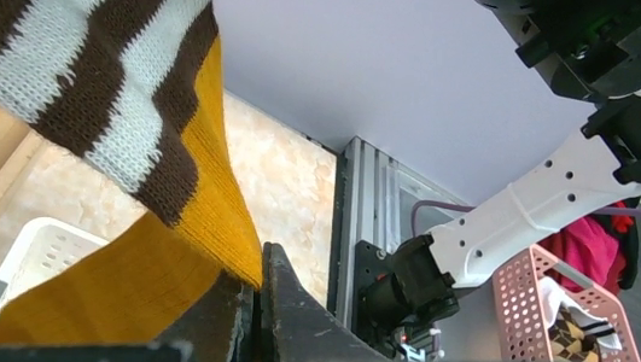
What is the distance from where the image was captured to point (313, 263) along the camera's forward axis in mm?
667

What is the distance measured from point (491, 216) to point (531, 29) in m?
0.327

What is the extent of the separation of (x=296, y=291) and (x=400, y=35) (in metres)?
0.704

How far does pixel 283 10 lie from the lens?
742 mm

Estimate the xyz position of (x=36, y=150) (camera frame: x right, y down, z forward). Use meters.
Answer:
(-0.265, -0.029, 0.459)

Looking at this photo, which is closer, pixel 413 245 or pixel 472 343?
pixel 413 245

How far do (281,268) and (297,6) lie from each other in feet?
2.208

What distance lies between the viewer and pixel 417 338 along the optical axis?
680mm

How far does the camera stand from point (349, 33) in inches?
30.01

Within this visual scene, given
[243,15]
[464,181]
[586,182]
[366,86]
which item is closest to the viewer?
[586,182]

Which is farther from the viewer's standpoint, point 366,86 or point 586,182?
point 366,86

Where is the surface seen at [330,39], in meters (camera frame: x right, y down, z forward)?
(0.012, -0.207, 0.770)

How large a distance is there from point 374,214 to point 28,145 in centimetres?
49.8

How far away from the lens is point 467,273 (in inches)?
21.57

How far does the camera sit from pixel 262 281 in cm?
11.0

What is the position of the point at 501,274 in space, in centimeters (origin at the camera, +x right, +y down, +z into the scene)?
(28.4, 14.9, 86.3)

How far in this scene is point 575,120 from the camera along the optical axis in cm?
84.1

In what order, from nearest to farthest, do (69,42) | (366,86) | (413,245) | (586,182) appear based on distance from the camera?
(69,42) < (586,182) < (413,245) < (366,86)

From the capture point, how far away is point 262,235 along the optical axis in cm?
64.1

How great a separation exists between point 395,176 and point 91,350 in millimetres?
871

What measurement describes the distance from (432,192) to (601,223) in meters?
0.282

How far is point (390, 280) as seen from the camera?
639 millimetres

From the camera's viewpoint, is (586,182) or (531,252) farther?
(531,252)
